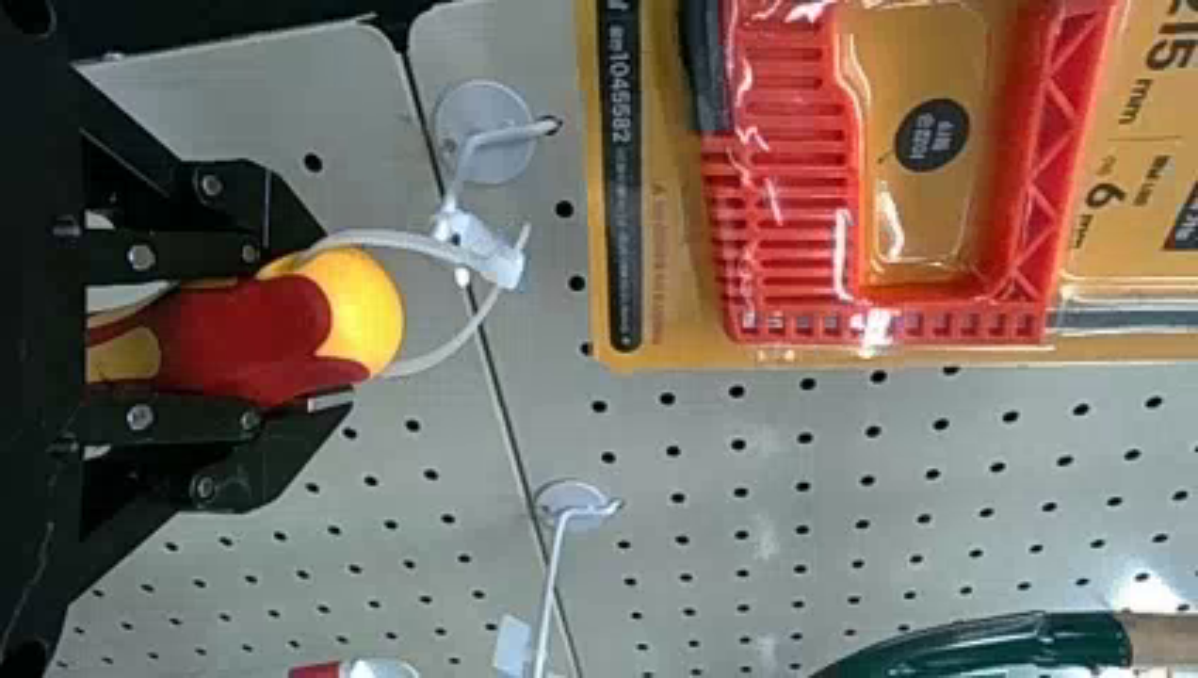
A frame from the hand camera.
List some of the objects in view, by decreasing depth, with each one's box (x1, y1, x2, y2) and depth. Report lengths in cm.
white metal pegboard hook: [531, 480, 624, 678]; 28.8 cm
packaged red plastic tool: [579, 0, 1190, 370]; 12.1 cm

